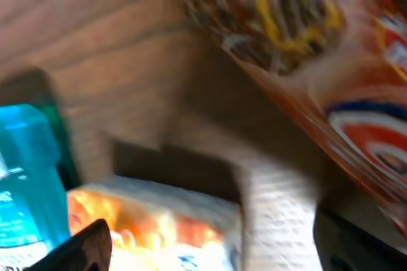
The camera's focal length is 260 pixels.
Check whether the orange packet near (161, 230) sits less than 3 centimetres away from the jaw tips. yes
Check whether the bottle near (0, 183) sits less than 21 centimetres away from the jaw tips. yes
